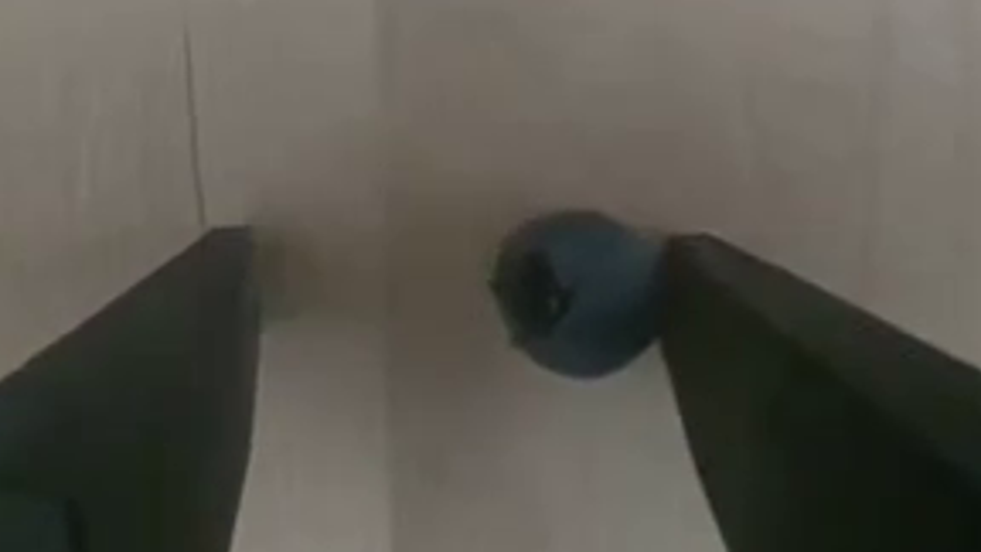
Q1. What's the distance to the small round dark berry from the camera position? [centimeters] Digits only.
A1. 9.3

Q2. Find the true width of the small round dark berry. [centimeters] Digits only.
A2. 1.4

